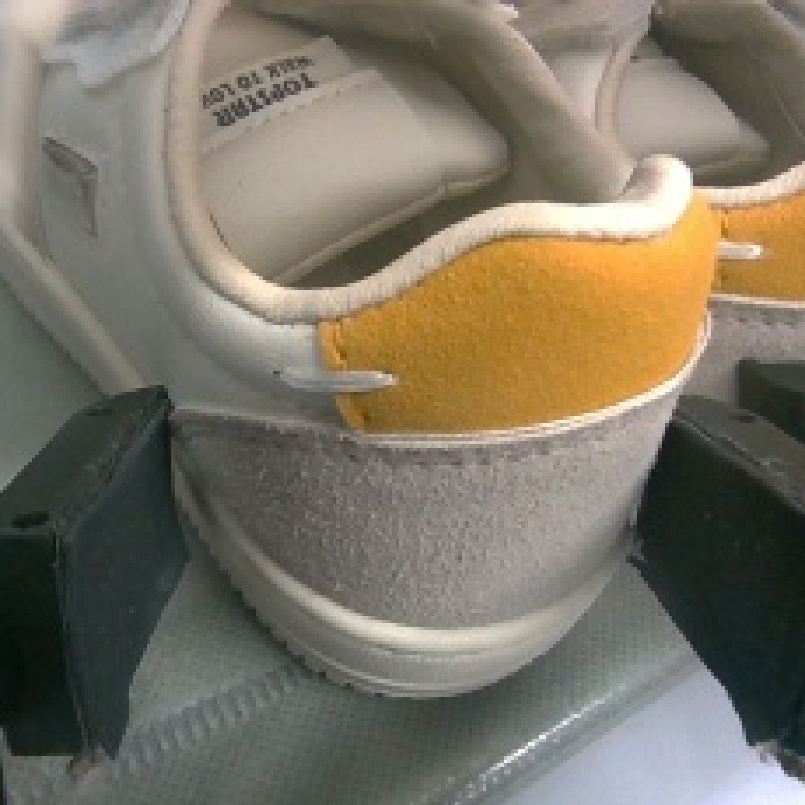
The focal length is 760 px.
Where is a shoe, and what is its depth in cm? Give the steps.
Position in the image: (320, 229)
Opposite edges: (176, 402), (568, 107)
Size in pixels = √((568 - 176)² + (402 - 107)²) = 491 px
Physical size ≈ 5.6 cm
Distance from the camera = focal length · physical size / size in pixels = 760 · 5.6 / 491 = 8.7 cm
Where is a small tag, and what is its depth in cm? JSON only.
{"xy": [292, 75], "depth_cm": 10.8}
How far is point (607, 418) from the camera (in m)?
0.072
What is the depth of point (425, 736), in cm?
10.7
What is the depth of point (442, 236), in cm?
6.5
